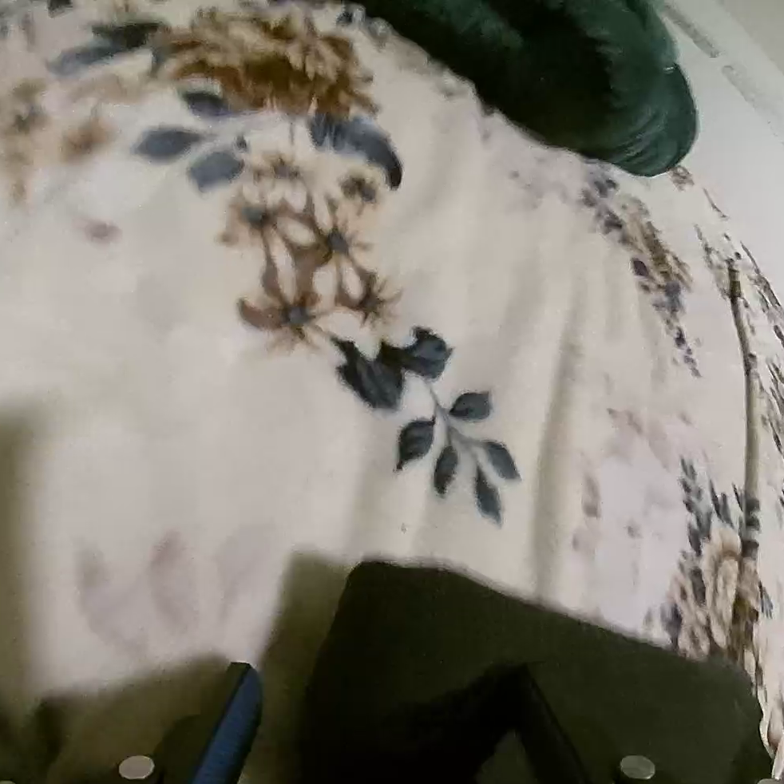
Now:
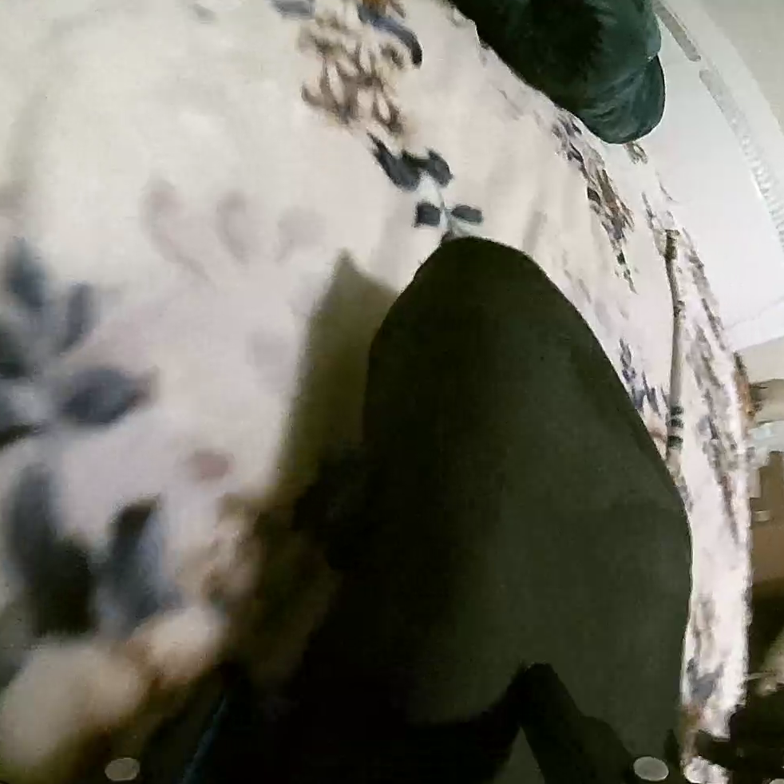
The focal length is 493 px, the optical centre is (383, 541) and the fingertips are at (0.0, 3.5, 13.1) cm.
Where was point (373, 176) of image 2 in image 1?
[339, 410]
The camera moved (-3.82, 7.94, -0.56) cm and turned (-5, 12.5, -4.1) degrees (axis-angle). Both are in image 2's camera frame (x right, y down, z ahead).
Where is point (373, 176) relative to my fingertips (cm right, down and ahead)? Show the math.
In image 1: (339, 410)
Lens distortion: too large to triangulate
Depth by eye ~ 14.3 cm
Right of the camera ~ -0.4 cm
Down from the camera ~ -13.3 cm
From the fingertips = (right, down, depth) - fingertips = (-0.4, -13.3, 14.3) - (0.0, 3.5, 13.1) = (-0.4, -16.8, 1.2) cm
Between the fingers? no
